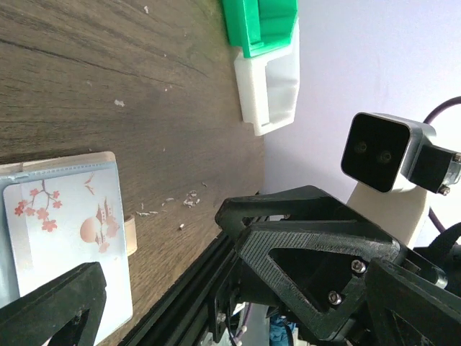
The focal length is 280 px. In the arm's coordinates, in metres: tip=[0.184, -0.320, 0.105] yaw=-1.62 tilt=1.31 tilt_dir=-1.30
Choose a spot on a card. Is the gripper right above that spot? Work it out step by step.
Card: pixel (66, 219)
Going straight down, the gripper lands at: (37, 252)
Error right in the image ≈ 0.014 m
Error up in the image ≈ 0.011 m
Image right, in the arm's axes = (cos(yaw), sin(yaw)) = (cos(-1.62), sin(-1.62)) = (-0.049, -0.999)
Image up, in the arm's axes = (-sin(yaw), cos(yaw)) = (0.999, -0.049)
Move = error right * image right + error up * image up = 0.014 * (-0.049, -0.999) + 0.011 * (0.999, -0.049) = (0.010, -0.015) m
Goal = tip + move = (0.184, -0.320) + (0.010, -0.015) = (0.194, -0.335) m
Distance to move = sqrt(0.010^2 + (-0.015)^2) = 0.018 m
Lined up (within 0.02 m)? 0.018 < 0.02, so yes
